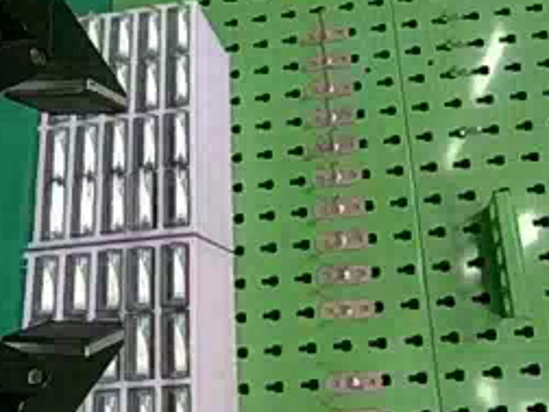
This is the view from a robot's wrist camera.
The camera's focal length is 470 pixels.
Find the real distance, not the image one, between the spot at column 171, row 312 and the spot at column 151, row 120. About 24.8 centimeters
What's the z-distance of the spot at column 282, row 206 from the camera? About 72.5 centimeters
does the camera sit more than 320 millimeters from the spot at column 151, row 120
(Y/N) Y
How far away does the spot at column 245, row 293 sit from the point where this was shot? About 70.3 centimeters
